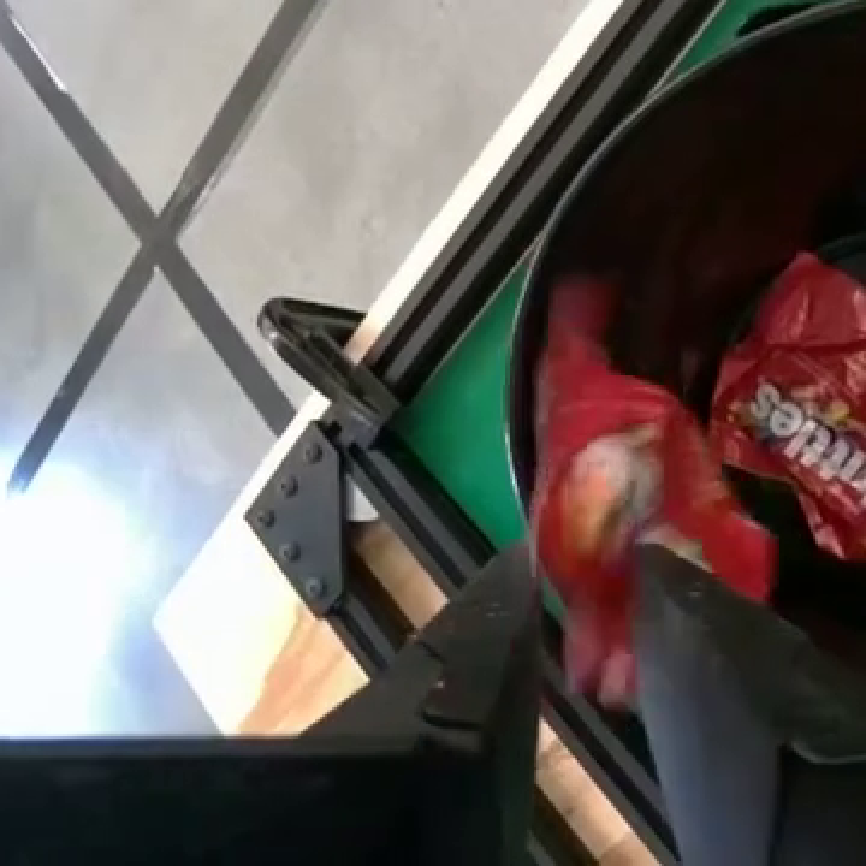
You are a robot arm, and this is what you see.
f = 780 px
I need the approach-axis distance from the fingertips to the red candy packet located at (855, 417). Answer: About 12.3 centimeters.
sideways offset the red candy packet located at (855, 417) vs gripper Answer: Around 9.0 centimeters to the right.
